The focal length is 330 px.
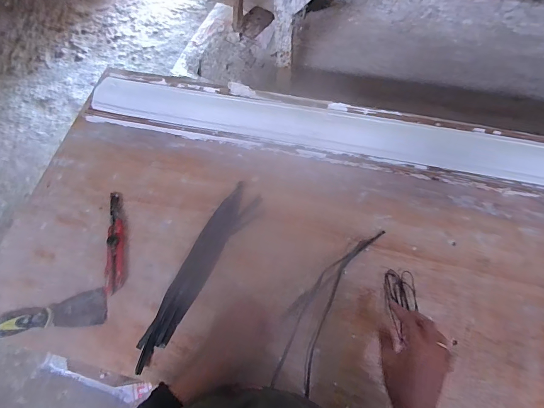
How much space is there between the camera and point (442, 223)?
618 millimetres

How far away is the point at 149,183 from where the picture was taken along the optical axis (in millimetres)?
648

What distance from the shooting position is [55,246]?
0.581 metres

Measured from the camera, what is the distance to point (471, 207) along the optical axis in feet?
2.080

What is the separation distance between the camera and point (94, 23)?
197.7 cm

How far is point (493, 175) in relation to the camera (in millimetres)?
611

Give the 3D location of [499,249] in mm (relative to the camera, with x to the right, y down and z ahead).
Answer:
(400, 81, 604)

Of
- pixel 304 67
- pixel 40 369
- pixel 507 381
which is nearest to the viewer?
pixel 507 381

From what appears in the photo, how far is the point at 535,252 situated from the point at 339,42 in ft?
5.870

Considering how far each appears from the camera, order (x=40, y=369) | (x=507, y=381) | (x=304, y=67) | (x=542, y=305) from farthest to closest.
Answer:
(x=304, y=67), (x=40, y=369), (x=542, y=305), (x=507, y=381)

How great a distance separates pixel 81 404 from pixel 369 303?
3.966 feet

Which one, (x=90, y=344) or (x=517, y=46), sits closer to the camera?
(x=90, y=344)

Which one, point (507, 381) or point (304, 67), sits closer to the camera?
point (507, 381)

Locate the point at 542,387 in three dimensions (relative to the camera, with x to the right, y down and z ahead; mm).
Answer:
(398, 271, 512)

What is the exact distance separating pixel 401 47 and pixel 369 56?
0.191 m

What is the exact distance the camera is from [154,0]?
2.099m

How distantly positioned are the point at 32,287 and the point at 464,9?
2592 mm

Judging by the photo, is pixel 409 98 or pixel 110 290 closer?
pixel 110 290

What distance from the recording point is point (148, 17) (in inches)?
79.72

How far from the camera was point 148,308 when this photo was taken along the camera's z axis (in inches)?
21.49

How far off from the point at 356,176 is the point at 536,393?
0.428 m

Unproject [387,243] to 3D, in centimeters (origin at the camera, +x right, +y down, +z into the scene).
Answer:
(20.4, 7.1, 60.2)

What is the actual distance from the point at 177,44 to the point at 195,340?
6.279 ft
